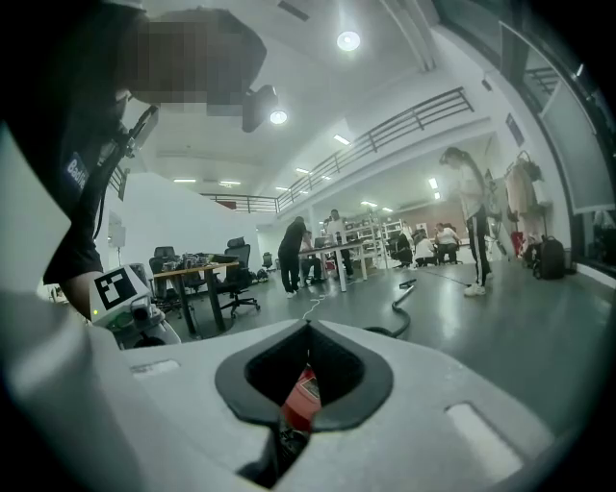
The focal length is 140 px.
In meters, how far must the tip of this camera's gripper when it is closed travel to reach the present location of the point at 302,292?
2.577

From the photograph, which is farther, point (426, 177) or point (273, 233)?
point (273, 233)

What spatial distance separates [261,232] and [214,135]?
4.567 meters

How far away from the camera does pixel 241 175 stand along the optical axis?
682.9 cm

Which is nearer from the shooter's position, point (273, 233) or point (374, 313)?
point (374, 313)

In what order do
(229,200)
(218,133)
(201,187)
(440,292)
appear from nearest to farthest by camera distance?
(440,292), (218,133), (229,200), (201,187)

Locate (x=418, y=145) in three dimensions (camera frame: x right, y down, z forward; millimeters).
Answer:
(2236, -2098, 2230)

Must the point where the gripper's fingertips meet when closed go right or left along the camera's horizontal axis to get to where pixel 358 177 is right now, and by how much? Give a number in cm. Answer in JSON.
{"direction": "right", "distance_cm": 126.0}

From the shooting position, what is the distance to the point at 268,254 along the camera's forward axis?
6.915 meters

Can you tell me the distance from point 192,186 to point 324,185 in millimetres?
7069

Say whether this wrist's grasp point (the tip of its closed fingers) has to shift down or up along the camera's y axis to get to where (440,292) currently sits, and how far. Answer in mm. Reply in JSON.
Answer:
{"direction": "down", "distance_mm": 477}

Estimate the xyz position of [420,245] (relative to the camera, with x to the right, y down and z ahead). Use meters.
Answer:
(2.627, -0.028, 2.992)

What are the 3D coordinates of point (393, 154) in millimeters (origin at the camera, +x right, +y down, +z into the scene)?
(1850, -2065, 2660)

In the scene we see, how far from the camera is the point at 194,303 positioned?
2516 mm

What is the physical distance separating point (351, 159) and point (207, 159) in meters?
6.015

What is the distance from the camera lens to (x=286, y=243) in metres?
2.511

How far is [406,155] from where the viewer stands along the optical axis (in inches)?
97.39

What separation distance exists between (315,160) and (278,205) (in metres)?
2.900

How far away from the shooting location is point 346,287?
237.0 centimetres

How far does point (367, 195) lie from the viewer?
4.649m

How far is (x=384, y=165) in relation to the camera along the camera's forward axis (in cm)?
289.9

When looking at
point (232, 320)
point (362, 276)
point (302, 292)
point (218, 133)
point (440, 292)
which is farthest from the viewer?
point (218, 133)

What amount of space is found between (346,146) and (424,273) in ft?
12.796

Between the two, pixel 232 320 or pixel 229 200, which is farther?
pixel 229 200

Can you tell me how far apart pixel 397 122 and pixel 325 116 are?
2.578m

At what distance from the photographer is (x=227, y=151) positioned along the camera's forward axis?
4942 millimetres

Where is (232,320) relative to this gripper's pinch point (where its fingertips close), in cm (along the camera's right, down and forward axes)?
(-99.2, 90.0, 151.9)
